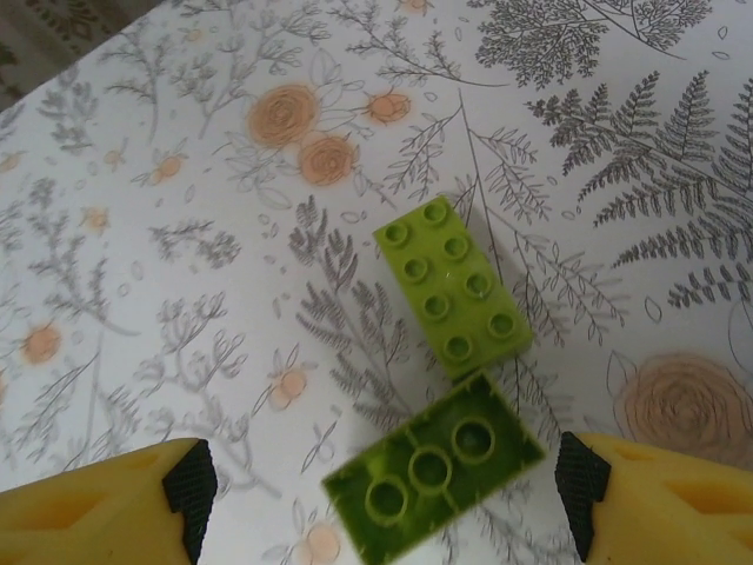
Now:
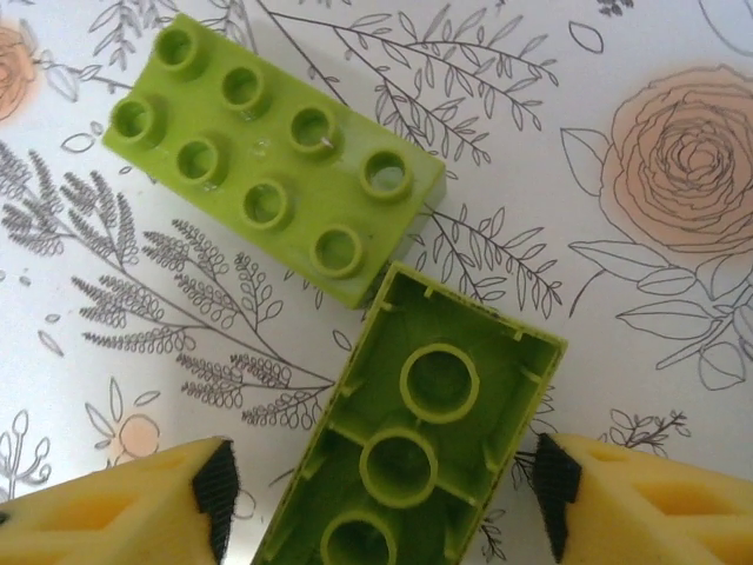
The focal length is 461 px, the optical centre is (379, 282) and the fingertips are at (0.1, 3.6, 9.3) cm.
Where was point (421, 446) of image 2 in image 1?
[447, 467]
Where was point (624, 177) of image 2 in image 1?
[635, 397]
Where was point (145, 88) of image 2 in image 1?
[407, 220]
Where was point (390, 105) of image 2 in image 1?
[523, 287]
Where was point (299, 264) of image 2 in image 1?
[436, 344]
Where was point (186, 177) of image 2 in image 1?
[405, 273]
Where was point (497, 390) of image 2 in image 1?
[502, 460]
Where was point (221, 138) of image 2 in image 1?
[431, 264]
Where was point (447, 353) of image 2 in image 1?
[485, 428]
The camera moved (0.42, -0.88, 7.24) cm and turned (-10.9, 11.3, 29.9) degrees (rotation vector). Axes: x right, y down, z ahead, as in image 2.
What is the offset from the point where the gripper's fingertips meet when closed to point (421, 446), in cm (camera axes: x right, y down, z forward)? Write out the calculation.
Same point in image 1: (447, 467)
Lens distortion: small
Without the rotation = (447, 467) rotated by (10.9, -11.3, -29.9) degrees = (414, 340)
Parallax in y = 340 - 446 = -106 px
Pixels from centre = 340 - 282 = 58 px
Depth = (focal length * move down - pixels from centre * move ahead) / parallax = (461 * (-0.88) - 58 * 7.24) / (-106) = (-405.68 - 419.92) / (-106) = -825.6 / (-106) = 7.8 cm
Right of the camera = (x - centre x) * depth / focal length = (421 - 379) * 7.8 / 461 = 0.7 cm
Down from the camera = (y - centre y) * depth / focal length = (446 - 282) * 7.8 / 461 = 2.8 cm
From the fingertips = (right, down, depth) - fingertips = (0.7, 2.8, 7.8) - (0.1, 3.6, 9.3) = (0.6, -0.8, -1.5) cm
If I closed now, would that point be between the fingertips? maybe
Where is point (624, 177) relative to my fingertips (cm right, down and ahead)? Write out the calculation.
Same point in image 1: (635, 397)
Lens distortion: small
Without the rotation = (635, 397) rotated by (10.9, -11.3, -29.9) degrees = (528, 198)
Parallax in x = 528 - 624 = -96 px
Pixels from centre = 528 - 379 = 149 px
Depth = (focal length * move right - pixels from centre * move ahead) / parallax = (461 * 0.42 - 149 * 7.24) / (-96) = (193.62 - 1078.76) / (-96) = -885.14 / (-96) = 9.2 cm
Right of the camera = (x - centre x) * depth / focal length = (624 - 379) * 9.2 / 461 = 4.9 cm
Down from the camera = (y - centre y) * depth / focal length = (177 - 282) * 9.2 / 461 = -2.1 cm
From the fingertips = (right, down, depth) - fingertips = (4.9, -2.1, 9.2) - (0.1, 3.6, 9.3) = (4.8, -5.7, -0.1) cm
If I closed now, would that point be between the fingertips? no
